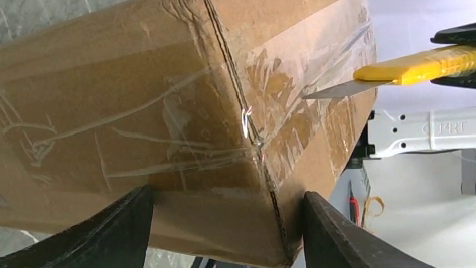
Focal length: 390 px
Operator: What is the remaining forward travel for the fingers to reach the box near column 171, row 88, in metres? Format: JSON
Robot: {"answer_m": 0.010}
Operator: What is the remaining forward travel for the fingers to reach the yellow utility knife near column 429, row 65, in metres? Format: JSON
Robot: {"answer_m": 0.045}
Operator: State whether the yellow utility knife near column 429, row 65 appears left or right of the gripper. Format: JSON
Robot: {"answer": "right"}
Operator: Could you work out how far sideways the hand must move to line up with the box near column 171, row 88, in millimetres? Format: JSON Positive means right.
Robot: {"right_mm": -15}
